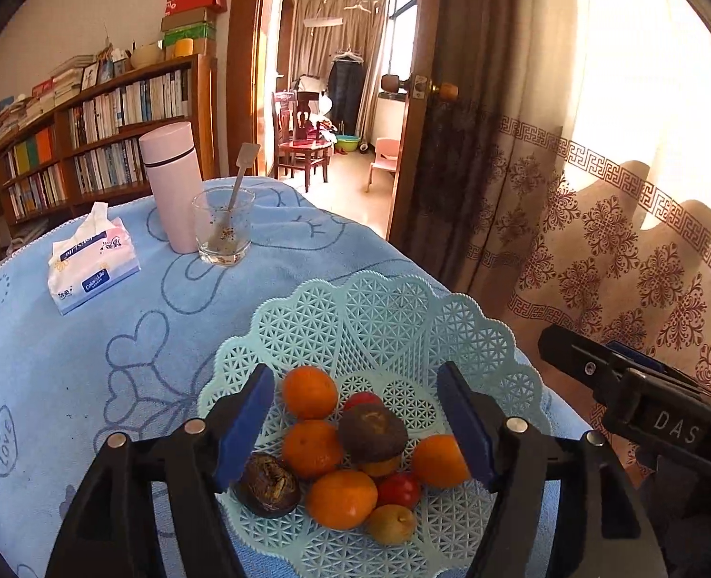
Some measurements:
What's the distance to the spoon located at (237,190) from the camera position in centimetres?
32 cm or so.
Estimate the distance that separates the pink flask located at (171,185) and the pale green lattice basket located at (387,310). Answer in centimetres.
It's about 27 cm.
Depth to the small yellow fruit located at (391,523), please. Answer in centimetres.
Maybe 12 cm.
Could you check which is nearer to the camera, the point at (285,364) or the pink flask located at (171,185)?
Going with the point at (285,364).
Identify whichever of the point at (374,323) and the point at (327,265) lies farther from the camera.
It would be the point at (327,265).
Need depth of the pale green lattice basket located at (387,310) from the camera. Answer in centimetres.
23 cm or so.
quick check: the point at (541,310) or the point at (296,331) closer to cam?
Going with the point at (296,331).
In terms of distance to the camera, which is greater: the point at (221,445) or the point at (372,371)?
I'd go with the point at (372,371).
